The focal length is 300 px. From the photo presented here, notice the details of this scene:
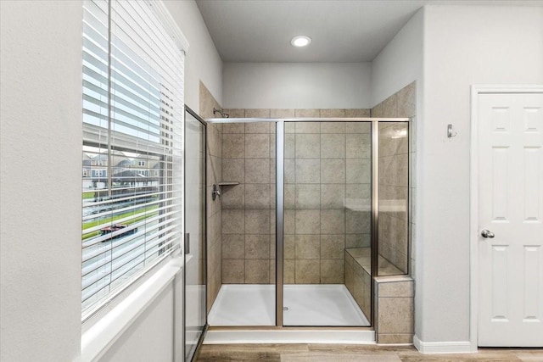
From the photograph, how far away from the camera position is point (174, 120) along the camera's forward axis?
74.0 inches

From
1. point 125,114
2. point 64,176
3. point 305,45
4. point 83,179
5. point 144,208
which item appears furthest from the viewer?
point 305,45

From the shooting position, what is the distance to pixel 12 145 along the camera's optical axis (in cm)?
66

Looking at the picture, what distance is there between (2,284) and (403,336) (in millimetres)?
2633

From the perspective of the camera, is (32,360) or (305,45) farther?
(305,45)

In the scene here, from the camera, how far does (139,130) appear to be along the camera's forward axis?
139 centimetres

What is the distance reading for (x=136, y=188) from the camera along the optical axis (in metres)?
1.38

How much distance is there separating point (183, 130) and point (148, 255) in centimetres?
75

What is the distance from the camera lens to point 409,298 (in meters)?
2.46

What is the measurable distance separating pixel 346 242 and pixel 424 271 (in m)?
0.63

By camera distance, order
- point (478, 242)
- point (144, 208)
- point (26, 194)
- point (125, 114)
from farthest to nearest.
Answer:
1. point (478, 242)
2. point (144, 208)
3. point (125, 114)
4. point (26, 194)

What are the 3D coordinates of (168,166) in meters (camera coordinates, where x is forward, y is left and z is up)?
(1.81, 0.61, 0.09)

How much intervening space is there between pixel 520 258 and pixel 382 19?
2203 millimetres

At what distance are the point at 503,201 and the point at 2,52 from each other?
293cm

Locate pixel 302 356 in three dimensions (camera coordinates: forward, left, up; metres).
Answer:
(2.28, -0.23, -1.31)

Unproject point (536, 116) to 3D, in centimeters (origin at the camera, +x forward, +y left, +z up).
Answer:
(231, -201, 49)

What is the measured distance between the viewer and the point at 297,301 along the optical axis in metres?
2.68

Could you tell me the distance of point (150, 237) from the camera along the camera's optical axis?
1.53 metres

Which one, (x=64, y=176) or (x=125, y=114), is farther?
(x=125, y=114)

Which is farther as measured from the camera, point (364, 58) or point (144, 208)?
point (364, 58)

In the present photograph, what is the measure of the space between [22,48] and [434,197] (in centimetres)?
250

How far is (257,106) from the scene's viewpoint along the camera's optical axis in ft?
11.8

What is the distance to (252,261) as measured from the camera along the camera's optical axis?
3166 millimetres
